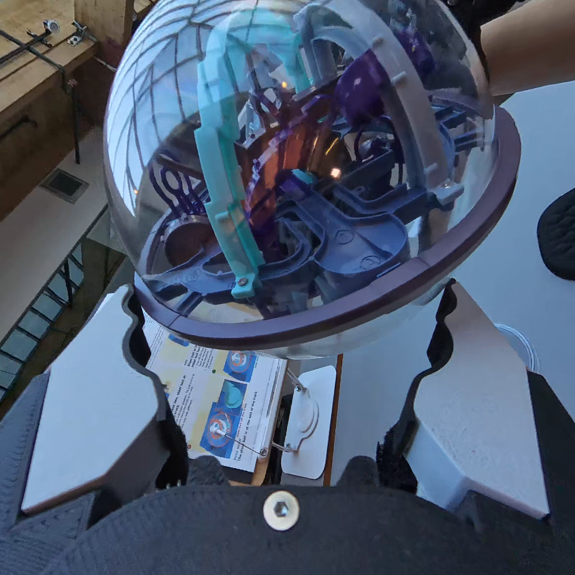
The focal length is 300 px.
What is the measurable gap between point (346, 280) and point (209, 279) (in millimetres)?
45

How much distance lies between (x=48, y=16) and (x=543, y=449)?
18.781 feet

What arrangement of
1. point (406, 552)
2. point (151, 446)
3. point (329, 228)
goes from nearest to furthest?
point (406, 552) < point (151, 446) < point (329, 228)

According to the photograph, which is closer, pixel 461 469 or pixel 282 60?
pixel 461 469

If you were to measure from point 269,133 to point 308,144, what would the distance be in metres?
0.01

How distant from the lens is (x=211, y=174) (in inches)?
3.58

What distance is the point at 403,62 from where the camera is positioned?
8.6 cm

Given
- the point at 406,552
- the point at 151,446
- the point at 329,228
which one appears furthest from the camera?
the point at 329,228

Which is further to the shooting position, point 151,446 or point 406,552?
point 151,446

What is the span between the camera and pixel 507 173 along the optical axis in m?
0.09

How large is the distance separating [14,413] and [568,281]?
483 millimetres

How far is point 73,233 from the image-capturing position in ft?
13.46

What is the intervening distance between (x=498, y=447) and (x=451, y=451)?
0.034 ft

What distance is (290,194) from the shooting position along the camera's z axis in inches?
3.71

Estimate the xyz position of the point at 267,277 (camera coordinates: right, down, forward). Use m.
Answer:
(-0.006, -0.003, 0.095)

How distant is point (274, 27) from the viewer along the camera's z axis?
3.74 inches

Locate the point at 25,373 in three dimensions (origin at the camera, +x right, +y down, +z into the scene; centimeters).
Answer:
(-326.2, 107.5, 376.8)

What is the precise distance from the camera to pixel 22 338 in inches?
147.92

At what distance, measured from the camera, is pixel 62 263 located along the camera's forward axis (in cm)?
387.9

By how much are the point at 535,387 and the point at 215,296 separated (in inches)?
3.64

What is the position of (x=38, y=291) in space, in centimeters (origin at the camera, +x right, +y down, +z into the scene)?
(-293.4, 5.6, 361.1)

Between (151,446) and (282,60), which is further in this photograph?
(282,60)

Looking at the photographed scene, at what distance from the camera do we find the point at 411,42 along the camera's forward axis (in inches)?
3.69
